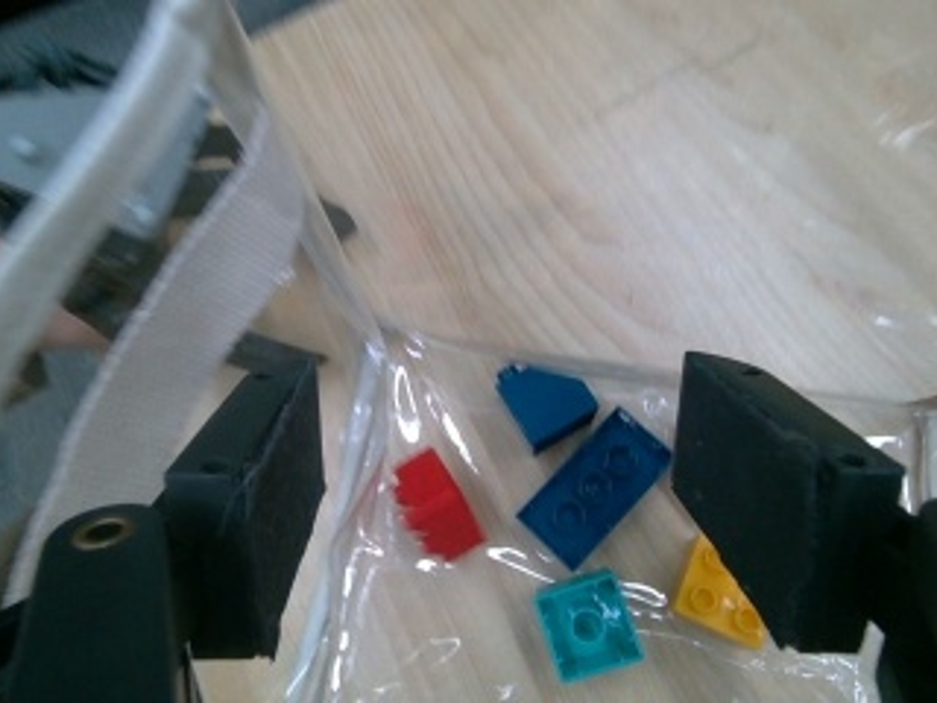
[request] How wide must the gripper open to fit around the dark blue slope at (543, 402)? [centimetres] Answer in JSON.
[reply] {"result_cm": 2.8}
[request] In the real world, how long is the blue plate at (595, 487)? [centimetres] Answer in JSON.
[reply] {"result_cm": 6.1}
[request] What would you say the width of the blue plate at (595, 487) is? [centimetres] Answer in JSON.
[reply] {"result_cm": 3.1}
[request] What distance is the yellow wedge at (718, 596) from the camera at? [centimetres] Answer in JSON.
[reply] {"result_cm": 23.1}
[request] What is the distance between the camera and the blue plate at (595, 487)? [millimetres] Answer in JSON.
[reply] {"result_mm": 260}
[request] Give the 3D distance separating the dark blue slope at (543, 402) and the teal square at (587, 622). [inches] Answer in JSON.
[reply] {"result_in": 3.3}
